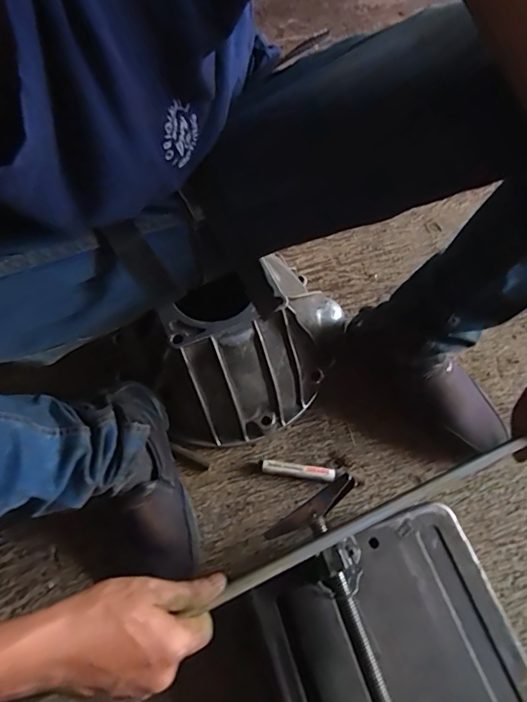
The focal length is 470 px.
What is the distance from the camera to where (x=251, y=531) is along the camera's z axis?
614 millimetres

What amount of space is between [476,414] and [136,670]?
0.492m

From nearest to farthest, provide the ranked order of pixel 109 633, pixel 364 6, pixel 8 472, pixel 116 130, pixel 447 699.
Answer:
pixel 116 130 < pixel 109 633 < pixel 8 472 < pixel 447 699 < pixel 364 6

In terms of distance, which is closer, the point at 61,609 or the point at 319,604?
the point at 61,609

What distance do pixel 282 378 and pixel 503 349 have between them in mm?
375

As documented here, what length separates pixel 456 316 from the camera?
53.0 cm

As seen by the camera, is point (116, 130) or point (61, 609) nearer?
point (116, 130)

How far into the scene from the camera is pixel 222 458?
0.653 metres

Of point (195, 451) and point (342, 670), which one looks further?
point (195, 451)

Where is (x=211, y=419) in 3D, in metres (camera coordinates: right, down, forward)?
(-0.069, 0.091, 0.622)

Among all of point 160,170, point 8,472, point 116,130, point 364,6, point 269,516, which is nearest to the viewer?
point 116,130

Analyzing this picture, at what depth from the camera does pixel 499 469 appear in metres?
0.651

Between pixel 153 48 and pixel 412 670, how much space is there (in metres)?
0.577

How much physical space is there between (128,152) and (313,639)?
491 millimetres

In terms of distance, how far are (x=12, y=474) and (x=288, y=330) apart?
336mm

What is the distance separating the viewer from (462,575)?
20.66 inches

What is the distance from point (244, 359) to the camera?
1.880 ft

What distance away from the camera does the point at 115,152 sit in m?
0.230

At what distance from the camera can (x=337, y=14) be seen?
1.185 m

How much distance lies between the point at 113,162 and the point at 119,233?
9.9 cm

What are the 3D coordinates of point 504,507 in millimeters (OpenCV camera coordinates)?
(323, 210, 626)

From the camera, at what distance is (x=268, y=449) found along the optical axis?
2.172 feet

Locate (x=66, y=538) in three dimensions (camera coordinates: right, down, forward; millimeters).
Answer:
(-247, 235, 596)
